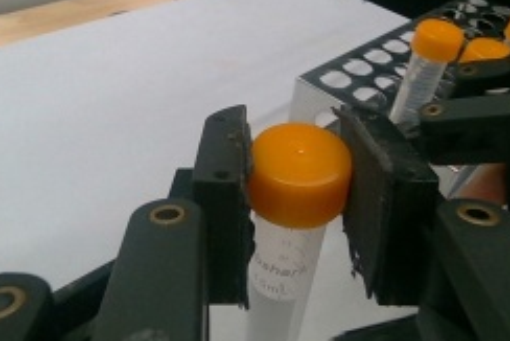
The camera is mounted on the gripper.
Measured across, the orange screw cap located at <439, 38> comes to 0.021 m.
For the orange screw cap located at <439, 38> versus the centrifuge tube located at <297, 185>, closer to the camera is the centrifuge tube.
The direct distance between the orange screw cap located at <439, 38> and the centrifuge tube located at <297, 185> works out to 0.146 m.
